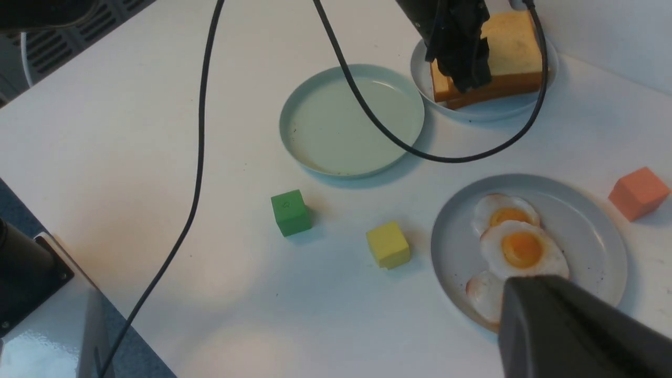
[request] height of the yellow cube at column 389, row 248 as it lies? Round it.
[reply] About 4 cm
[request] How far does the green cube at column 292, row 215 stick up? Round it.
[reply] About 3 cm
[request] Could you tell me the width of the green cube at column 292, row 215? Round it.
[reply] About 4 cm
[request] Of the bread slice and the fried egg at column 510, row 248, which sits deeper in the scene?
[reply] The bread slice
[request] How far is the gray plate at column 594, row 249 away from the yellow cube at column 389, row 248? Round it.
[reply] About 21 cm
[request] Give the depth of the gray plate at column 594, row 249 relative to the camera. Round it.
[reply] About 49 cm
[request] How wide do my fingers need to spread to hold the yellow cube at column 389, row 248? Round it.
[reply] About 4 cm
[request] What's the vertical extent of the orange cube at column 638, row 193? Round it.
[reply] About 4 cm
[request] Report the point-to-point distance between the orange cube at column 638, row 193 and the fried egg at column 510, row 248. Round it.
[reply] About 14 cm
